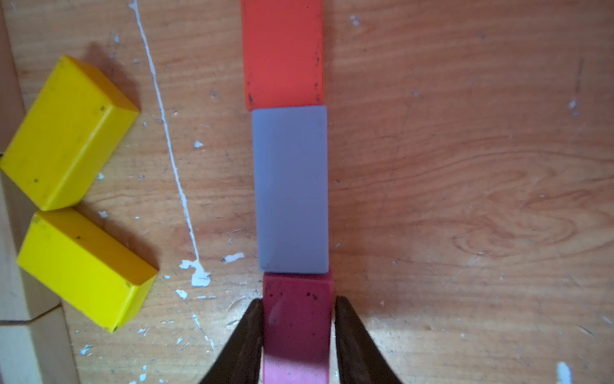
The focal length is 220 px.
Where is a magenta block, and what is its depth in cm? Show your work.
Location: (298, 332)
Edges: (263, 328), (330, 328)
Span in pixels = 330 - 263 = 67 px
Physical span: about 2.6 cm
Distance = focal length * physical span / span in pixels = 220 * 2.6 / 67 = 8.5 cm
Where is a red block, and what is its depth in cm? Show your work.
Location: (282, 52)
Edges: (243, 55), (323, 53)
Span in pixels = sqrt((323 - 243)^2 + (55 - 53)^2) = 80 px
Physical span: about 3.0 cm
Distance = focal length * physical span / span in pixels = 220 * 3.0 / 80 = 8.2 cm
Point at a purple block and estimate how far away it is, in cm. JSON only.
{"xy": [290, 189], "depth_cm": 8.4}
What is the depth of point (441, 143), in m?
0.090
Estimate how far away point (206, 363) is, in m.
0.115
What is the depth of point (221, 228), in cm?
10.6
